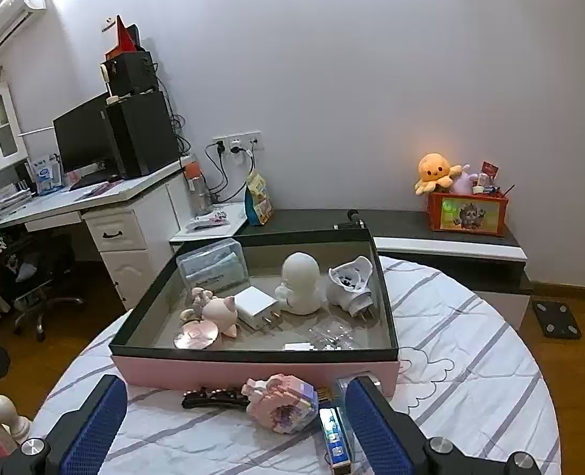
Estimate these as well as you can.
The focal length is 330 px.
Please determine whether the point at (23,105) is closer to the camera than the point at (409,270). Yes or no? No.
Along the viewing direction, how far away is the point at (363,180)? 1.43 m.
So how far away from us is the point at (168,129) in this picture? 1.42 m.
Please compute the straight-line distance between the point at (363,180) and the point at (478,166). 0.54 m.
So how far away from us is the point at (478,166) in this picture? 1.26 m.
Which is closest to the camera between the point at (69,349) and the point at (414,468)? The point at (414,468).
How far is it from the point at (69,349) over to the point at (414,468)? 1.85 m.
